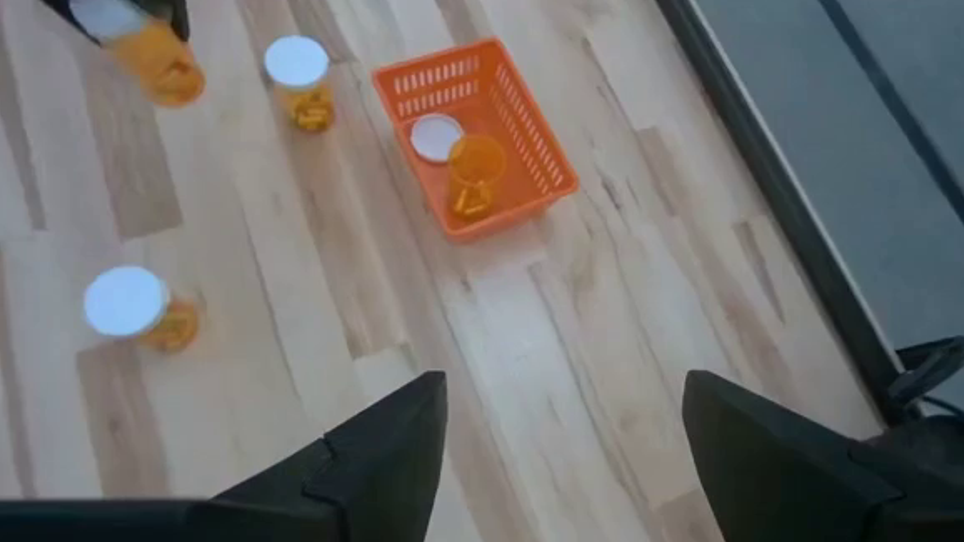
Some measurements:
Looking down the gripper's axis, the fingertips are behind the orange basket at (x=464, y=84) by 16 inches.
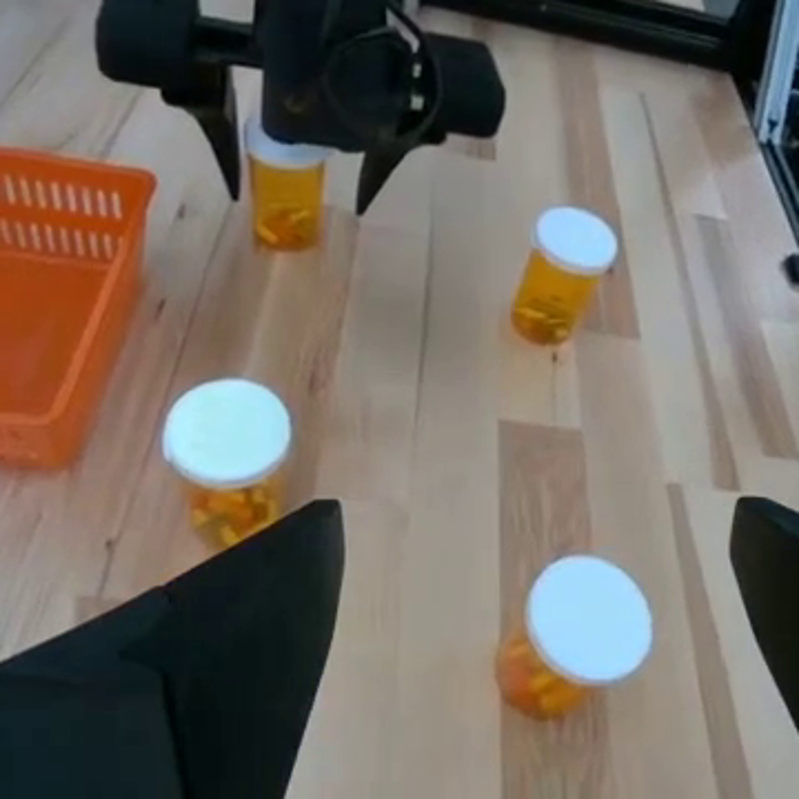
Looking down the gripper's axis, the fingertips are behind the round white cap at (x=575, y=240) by 11 inches.
